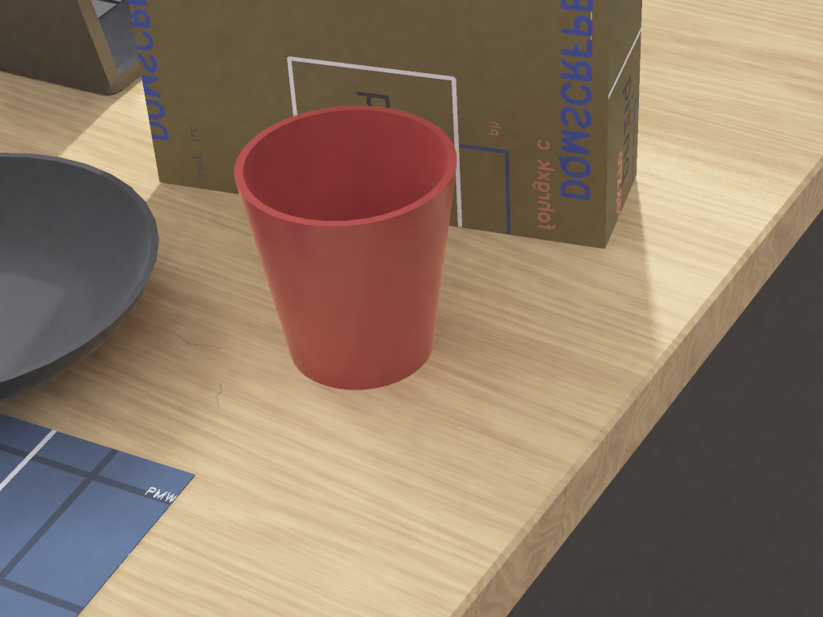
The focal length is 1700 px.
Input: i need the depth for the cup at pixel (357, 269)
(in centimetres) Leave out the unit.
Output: 56.9
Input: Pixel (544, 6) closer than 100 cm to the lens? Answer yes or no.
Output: yes
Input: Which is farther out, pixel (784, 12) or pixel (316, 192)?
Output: pixel (784, 12)
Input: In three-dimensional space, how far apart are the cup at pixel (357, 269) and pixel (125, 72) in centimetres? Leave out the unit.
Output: 26.6
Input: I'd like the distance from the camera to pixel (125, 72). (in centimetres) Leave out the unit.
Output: 78.9
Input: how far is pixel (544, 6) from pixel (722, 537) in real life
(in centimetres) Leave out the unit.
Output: 71.9
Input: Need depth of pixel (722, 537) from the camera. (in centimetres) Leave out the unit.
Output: 125.4
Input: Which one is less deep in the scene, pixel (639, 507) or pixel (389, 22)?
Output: pixel (389, 22)
